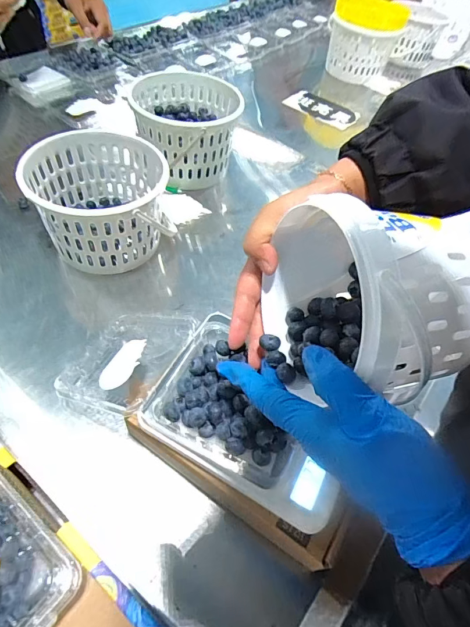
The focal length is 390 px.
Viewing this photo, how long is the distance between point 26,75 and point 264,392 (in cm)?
99.0

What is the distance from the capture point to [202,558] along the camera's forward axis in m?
0.341

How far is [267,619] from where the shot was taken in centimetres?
31.7

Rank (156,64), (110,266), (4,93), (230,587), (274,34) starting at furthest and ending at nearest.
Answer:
(274,34) > (156,64) > (4,93) > (110,266) > (230,587)

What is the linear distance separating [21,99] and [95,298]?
2.048 feet

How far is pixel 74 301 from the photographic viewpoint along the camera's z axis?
0.500 meters

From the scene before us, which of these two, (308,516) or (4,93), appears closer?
(308,516)

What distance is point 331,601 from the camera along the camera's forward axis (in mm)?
322

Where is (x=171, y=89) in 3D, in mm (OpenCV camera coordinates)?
(-110, -388, 667)

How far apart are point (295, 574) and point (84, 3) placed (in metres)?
1.115

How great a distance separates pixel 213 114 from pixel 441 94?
0.477m

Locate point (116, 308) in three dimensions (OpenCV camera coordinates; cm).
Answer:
(-15.2, -0.6, 49.2)

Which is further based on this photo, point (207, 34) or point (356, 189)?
point (207, 34)

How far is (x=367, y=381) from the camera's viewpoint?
19.7 cm

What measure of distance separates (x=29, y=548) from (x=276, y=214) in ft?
0.976

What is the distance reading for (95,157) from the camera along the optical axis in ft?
1.771

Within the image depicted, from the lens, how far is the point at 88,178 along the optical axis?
1.844ft

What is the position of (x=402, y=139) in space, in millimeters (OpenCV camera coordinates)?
(128, -133, 294)

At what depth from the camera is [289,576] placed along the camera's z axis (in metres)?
0.335

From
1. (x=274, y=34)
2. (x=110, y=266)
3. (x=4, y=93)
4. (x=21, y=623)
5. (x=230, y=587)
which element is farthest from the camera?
(x=274, y=34)

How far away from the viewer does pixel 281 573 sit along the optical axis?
33.6cm

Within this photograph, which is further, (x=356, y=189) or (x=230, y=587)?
(x=230, y=587)

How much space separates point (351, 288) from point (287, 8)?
4.861 feet
